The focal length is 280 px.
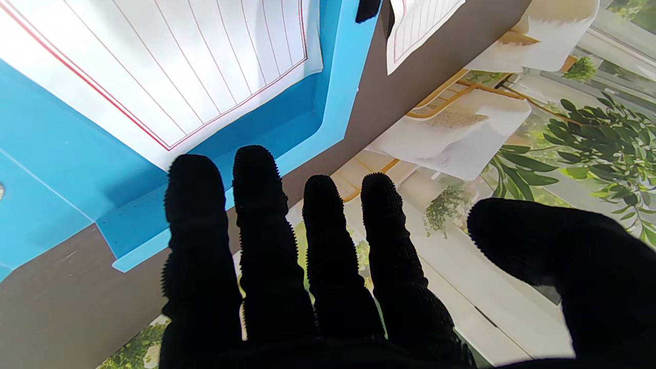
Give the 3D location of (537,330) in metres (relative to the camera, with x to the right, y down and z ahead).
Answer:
(0.306, 0.224, 0.417)

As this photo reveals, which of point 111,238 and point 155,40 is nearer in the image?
point 155,40

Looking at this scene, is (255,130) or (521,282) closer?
(255,130)

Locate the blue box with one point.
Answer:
(45,153)

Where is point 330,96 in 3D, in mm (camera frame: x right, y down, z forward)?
(-3, -75, 245)

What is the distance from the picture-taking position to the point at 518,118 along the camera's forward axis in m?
0.645

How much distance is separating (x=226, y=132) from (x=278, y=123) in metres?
0.066

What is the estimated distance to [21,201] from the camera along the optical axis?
17.1cm

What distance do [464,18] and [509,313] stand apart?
1.701ft

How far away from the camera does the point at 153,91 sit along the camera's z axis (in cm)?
17.6

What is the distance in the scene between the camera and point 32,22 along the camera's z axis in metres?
0.112

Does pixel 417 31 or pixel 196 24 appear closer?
pixel 196 24

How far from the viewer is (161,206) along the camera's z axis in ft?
0.784

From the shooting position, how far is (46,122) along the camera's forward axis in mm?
153

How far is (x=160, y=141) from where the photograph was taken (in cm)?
21.0

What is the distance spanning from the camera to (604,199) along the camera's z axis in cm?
52.0

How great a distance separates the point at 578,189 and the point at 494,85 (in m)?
0.330

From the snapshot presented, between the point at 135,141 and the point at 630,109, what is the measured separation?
3.215 ft
